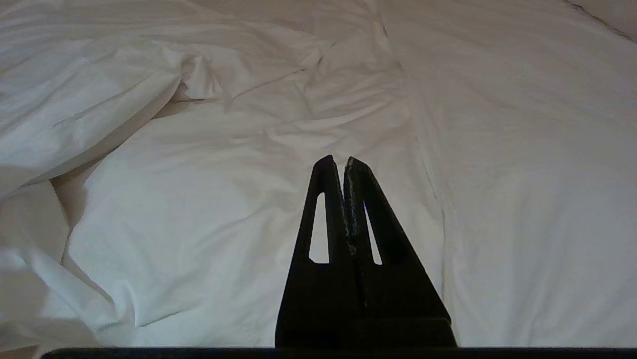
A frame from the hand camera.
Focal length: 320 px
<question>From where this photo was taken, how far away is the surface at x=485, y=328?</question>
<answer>31.8 cm</answer>
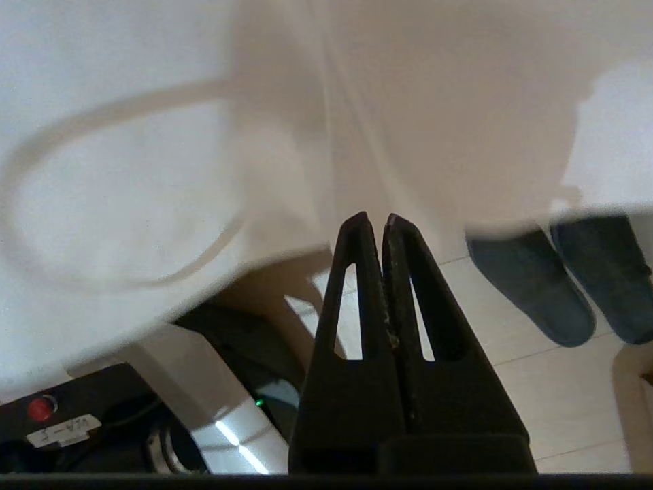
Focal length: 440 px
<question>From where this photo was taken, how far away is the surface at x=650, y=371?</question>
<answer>74.6 cm</answer>
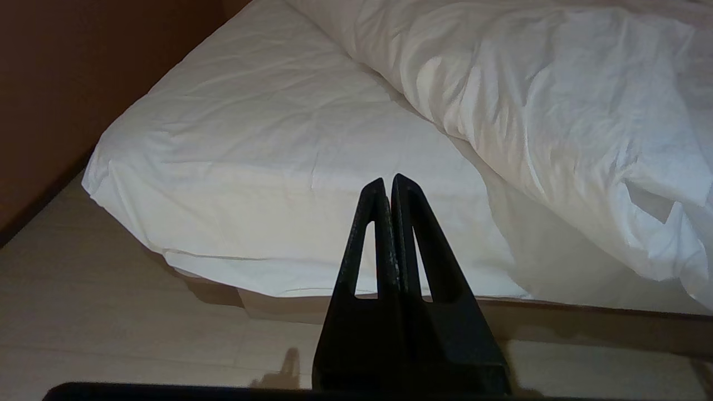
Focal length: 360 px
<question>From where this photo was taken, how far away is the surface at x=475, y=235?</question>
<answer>56.9 cm</answer>
